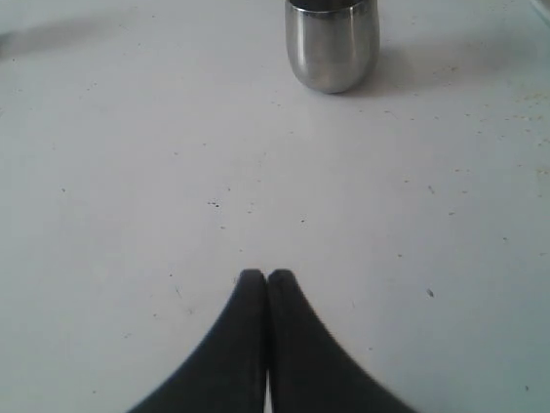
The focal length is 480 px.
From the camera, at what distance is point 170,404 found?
0.067m

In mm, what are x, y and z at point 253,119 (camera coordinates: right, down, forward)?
(-20, -81, 441)

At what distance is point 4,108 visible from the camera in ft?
1.670

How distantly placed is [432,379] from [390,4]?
46.5cm

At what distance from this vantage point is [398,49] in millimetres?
501

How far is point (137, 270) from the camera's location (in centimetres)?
32.6

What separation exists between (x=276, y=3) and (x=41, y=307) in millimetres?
476

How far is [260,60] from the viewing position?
1.713 feet

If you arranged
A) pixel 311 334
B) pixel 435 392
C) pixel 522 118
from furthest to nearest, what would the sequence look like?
pixel 522 118, pixel 435 392, pixel 311 334

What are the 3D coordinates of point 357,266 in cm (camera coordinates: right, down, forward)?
(5.2, 3.7, 30.7)

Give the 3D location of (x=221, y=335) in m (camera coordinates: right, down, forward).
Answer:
(-0.009, 0.023, 0.087)

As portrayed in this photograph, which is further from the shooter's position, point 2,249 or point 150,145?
point 150,145

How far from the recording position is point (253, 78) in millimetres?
495

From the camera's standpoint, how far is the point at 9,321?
307 millimetres

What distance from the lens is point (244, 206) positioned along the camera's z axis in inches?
14.12

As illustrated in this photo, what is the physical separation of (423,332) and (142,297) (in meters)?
0.170

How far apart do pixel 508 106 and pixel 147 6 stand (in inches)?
19.61

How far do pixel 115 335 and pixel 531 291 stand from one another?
0.242m

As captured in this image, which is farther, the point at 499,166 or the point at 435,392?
the point at 499,166

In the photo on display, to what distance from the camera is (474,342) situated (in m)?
0.266

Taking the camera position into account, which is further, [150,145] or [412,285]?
[150,145]

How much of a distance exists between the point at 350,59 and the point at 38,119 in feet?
1.046

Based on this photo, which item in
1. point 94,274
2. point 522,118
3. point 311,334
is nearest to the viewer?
point 311,334
